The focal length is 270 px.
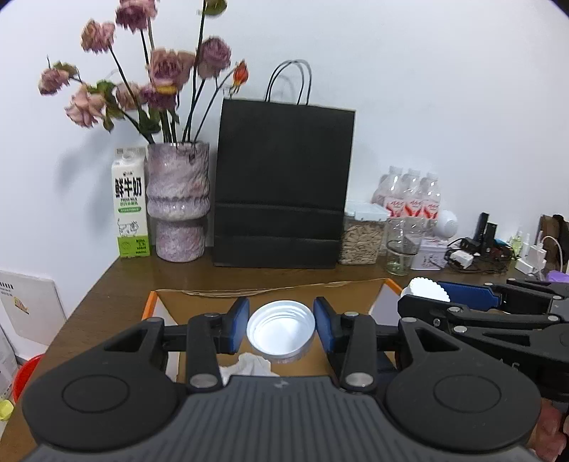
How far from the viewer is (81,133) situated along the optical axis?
0.49 metres

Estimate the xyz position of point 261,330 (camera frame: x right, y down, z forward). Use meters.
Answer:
(-0.011, 0.048, 0.130)

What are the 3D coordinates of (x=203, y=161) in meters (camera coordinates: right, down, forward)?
(-0.151, -0.145, 0.477)

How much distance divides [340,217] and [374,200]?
0.17 m

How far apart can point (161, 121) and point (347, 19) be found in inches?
19.41

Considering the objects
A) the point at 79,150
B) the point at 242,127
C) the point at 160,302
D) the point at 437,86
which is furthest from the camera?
the point at 437,86

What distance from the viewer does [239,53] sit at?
0.48 metres

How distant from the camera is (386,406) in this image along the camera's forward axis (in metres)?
0.05

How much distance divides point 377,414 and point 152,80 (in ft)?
1.41

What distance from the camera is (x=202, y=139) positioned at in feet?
1.76

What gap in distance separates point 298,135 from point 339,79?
0.698 ft

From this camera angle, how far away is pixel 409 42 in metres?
0.49

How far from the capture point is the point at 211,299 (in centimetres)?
31.9

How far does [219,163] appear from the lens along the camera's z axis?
46.4 cm

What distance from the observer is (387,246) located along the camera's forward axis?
562 mm

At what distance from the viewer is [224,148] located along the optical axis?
0.46 metres

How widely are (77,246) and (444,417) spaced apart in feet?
2.69

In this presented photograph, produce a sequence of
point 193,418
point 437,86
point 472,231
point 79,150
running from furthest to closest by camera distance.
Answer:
point 472,231 → point 437,86 → point 79,150 → point 193,418

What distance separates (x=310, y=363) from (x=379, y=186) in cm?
47.4

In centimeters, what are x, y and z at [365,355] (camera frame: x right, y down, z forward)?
(2.5, 3.5, 7.1)

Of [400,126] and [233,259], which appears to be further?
[400,126]

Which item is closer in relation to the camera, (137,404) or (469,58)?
(137,404)

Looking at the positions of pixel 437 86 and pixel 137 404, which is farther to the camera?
pixel 437 86
